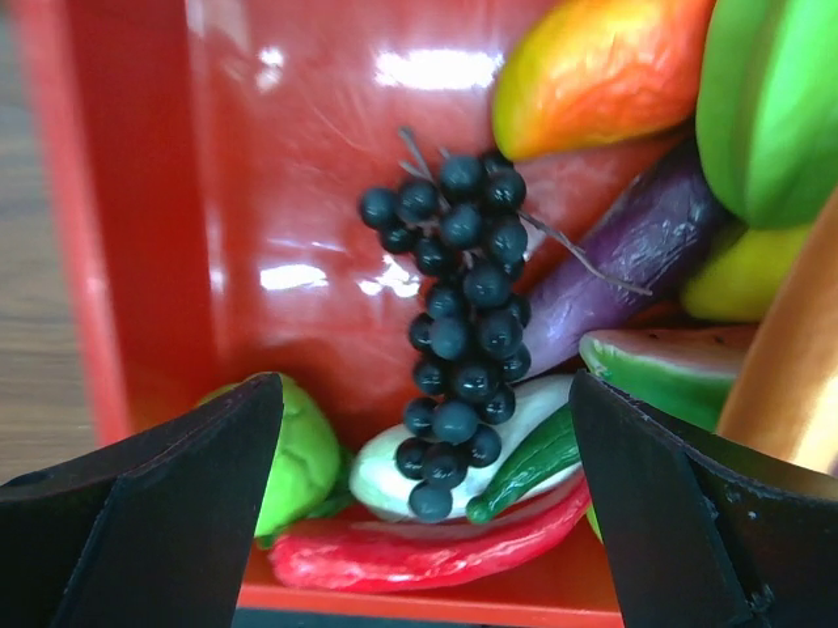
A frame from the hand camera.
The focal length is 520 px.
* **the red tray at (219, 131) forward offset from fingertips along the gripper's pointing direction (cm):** 12.8
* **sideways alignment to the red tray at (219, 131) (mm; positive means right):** -92
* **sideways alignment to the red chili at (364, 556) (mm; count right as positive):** -25
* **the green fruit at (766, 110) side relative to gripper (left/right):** right
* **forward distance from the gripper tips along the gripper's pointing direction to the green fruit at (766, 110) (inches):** 2.1
